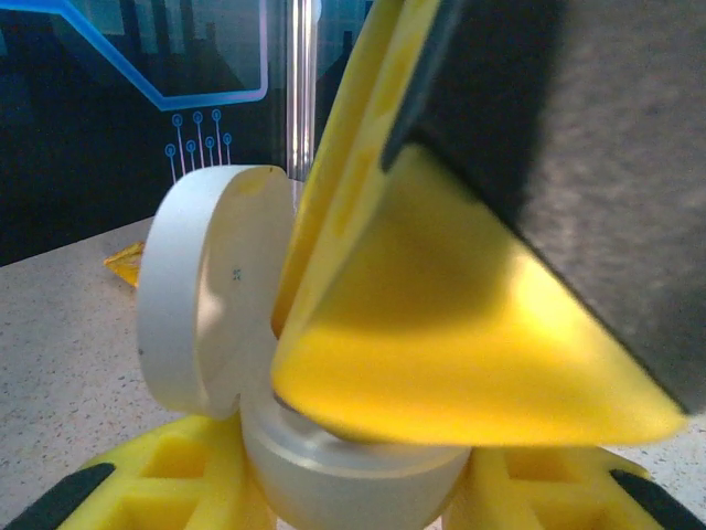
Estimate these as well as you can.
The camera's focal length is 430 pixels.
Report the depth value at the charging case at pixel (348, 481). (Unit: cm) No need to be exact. Close to 5 cm.
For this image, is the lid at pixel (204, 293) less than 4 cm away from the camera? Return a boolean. False
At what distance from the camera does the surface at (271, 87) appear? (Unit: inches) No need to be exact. Estimated at 29 in.
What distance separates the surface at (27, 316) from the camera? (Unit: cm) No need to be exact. 38 cm or so.
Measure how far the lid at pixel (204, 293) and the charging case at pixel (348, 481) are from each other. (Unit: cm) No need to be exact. About 3 cm apart.
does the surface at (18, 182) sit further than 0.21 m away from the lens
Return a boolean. True
